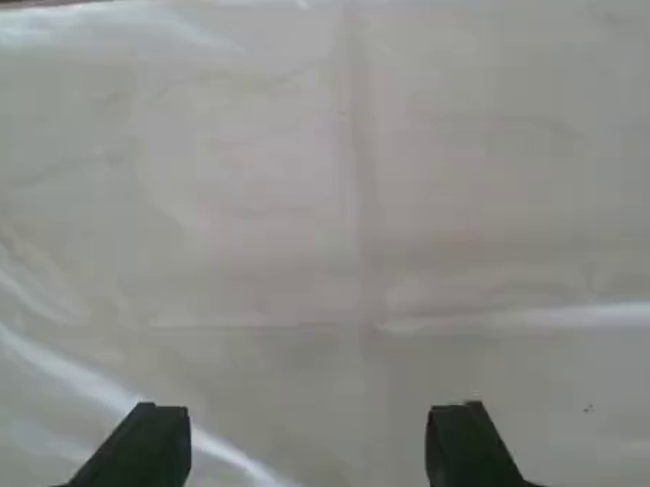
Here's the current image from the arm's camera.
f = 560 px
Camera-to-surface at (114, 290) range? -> approximately 0.621 meters
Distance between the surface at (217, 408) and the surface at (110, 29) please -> approximately 0.427 meters
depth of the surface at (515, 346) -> approximately 0.622 meters
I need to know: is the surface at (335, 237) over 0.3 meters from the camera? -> yes
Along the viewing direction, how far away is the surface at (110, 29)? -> approximately 0.581 meters
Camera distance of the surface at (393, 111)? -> approximately 0.587 meters
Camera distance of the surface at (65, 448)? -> approximately 0.649 meters
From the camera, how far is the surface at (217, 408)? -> approximately 0.638 meters
